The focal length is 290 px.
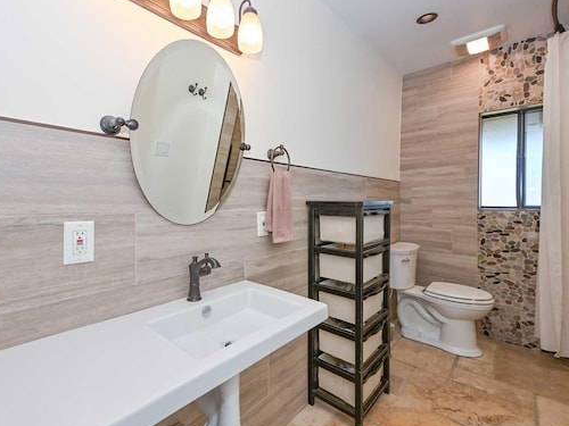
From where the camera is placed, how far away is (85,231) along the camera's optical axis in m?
0.82

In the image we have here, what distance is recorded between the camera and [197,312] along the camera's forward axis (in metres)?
1.05

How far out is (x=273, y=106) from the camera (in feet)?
4.84

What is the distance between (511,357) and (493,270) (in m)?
0.64

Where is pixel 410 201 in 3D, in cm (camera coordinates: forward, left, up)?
(294, -122, 12)

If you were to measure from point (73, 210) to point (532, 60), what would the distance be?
127 inches

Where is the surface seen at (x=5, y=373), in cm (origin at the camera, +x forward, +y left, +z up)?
(60, 62, -36)

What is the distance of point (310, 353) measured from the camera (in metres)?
1.74

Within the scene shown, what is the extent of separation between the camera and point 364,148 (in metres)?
2.35

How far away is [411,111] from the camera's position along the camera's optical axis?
2906 millimetres

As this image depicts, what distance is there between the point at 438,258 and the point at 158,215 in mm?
2626

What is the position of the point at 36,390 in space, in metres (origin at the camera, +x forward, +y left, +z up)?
(0.55, 0.50, -0.36)

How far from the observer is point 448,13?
197 centimetres

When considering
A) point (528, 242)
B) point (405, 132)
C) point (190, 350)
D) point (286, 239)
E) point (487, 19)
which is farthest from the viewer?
point (405, 132)

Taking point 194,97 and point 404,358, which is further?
point 404,358

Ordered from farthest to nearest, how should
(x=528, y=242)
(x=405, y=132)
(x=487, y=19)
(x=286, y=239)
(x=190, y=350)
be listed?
(x=405, y=132) → (x=528, y=242) → (x=487, y=19) → (x=286, y=239) → (x=190, y=350)

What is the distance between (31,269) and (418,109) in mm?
3135

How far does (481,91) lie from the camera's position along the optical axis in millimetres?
2568

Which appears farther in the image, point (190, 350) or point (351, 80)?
point (351, 80)

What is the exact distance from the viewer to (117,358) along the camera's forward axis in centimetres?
68

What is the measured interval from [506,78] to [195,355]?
9.99 ft

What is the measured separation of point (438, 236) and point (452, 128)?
3.25 feet

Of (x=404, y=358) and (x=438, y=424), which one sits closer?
(x=438, y=424)
